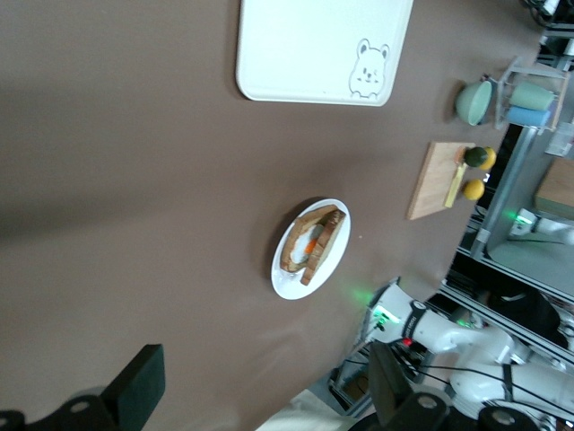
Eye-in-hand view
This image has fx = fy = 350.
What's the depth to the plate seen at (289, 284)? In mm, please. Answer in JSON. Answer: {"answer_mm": 709}
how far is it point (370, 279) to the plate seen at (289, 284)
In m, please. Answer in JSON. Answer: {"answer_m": 0.425}
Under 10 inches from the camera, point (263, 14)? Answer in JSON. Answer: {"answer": false}
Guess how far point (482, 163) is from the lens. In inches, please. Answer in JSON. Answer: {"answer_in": 44.8}
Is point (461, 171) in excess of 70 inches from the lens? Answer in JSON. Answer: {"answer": false}
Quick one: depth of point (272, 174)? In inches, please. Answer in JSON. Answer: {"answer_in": 22.8}
